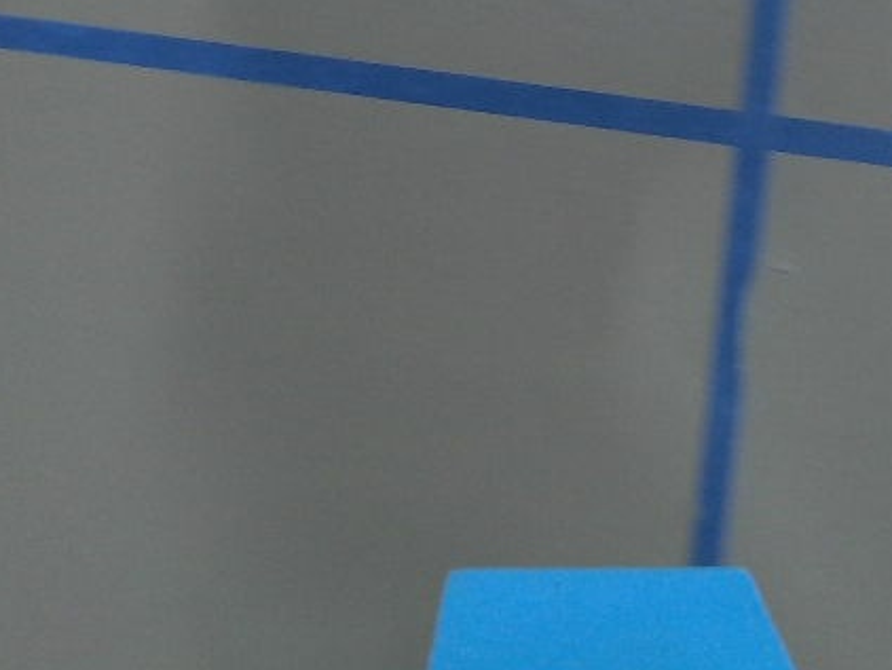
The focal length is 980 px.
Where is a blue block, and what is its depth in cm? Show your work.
Location: (544, 654)
Endpoints: (432, 654), (785, 654)
Span in pixels = 785 - 432 = 353 px
Physical span: about 5.0 cm
Depth = focal length * physical span / span in pixels = 980 * 5.0 / 353 = 13.9 cm
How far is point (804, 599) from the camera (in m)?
0.28
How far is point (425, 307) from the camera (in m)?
0.28
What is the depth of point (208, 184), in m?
0.29
